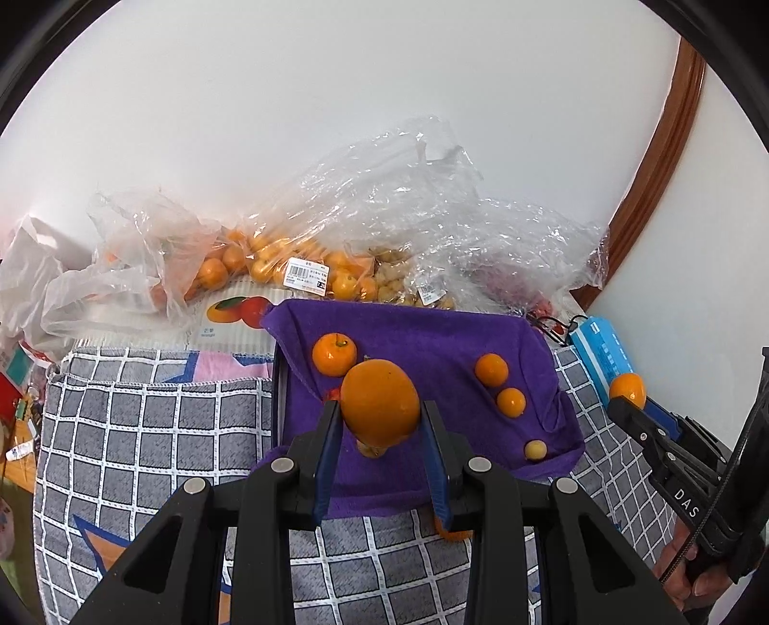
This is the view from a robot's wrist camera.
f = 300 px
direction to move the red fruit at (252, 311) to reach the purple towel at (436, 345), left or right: right
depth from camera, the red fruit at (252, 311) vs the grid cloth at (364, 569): farther
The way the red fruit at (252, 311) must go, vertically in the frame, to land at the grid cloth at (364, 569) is down.
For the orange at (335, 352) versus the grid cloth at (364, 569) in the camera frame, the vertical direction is up.
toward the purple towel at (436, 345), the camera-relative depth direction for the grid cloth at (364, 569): farther
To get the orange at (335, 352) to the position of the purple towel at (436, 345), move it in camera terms 4.3 inches right, 0.1 inches up and 3.2 inches forward.
